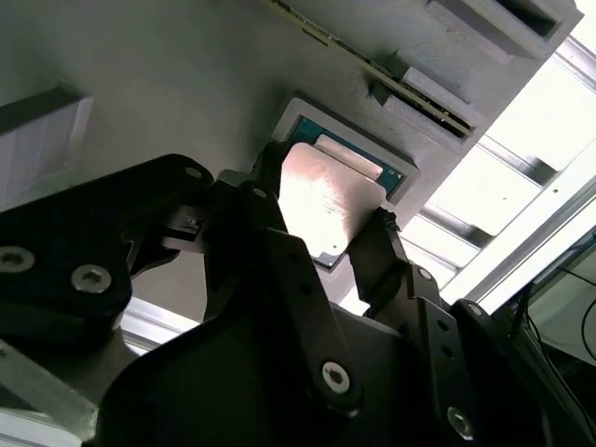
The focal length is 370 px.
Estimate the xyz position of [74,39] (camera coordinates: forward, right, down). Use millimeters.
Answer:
(133, -81, -67)

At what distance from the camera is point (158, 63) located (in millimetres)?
137

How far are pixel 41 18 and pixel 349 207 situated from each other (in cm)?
13.1

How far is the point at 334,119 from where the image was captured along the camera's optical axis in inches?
5.31

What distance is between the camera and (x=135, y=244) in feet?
0.298

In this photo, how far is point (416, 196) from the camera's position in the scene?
0.162 m

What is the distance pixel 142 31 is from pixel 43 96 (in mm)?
43

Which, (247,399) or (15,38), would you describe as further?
(15,38)

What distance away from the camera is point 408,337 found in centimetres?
9.1

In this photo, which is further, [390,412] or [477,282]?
[477,282]

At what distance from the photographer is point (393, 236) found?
136mm

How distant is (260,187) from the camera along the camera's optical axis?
11.3cm

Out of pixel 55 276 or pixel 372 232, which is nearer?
pixel 55 276

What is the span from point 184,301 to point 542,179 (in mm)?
185

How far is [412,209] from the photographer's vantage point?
0.542 ft

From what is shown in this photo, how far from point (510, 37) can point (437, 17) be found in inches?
1.08

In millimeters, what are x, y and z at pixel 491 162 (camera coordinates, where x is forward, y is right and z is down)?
(160, 85, -26)
